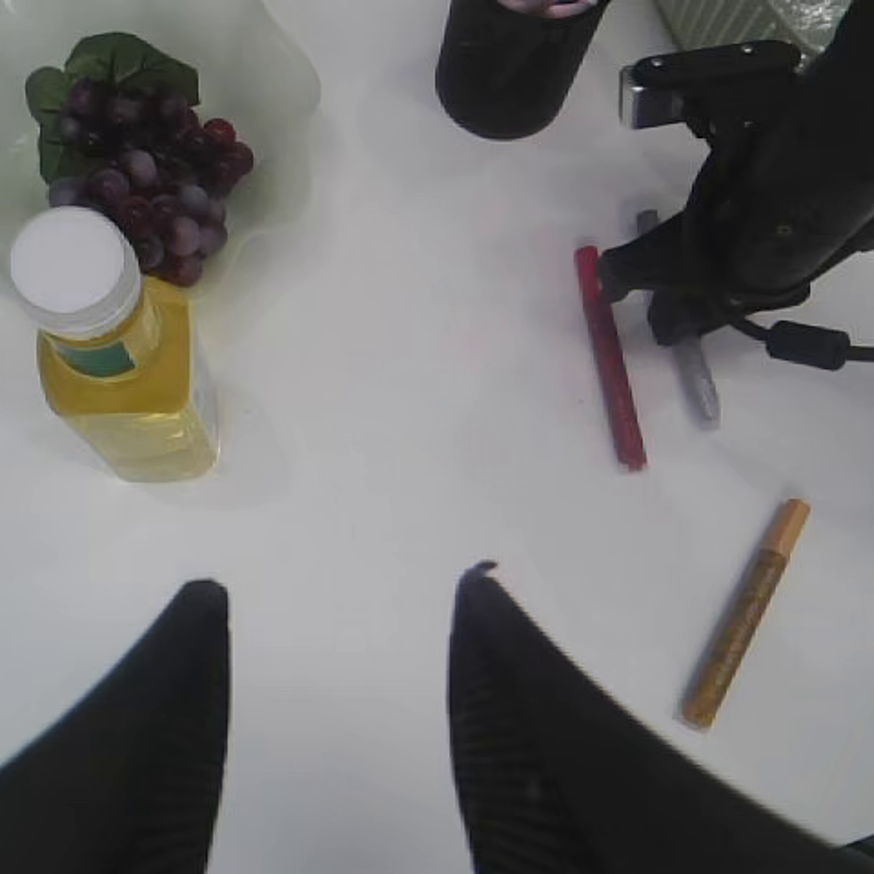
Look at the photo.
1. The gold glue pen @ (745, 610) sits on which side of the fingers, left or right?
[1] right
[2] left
[1] right
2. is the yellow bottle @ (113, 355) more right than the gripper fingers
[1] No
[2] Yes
[1] No
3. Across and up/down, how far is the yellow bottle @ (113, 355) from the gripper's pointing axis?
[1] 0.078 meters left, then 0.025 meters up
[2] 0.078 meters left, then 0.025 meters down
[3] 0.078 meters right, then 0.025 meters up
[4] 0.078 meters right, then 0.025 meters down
[2] 0.078 meters left, then 0.025 meters down
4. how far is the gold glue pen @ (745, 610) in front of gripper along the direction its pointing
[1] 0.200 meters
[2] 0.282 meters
[2] 0.282 meters
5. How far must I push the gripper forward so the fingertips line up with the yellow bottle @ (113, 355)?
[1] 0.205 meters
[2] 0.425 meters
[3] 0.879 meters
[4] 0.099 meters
[1] 0.205 meters
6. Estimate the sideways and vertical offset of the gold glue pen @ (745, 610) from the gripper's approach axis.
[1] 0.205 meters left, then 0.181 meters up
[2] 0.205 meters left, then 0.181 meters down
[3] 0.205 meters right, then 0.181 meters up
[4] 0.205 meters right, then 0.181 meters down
[4] 0.205 meters right, then 0.181 meters down
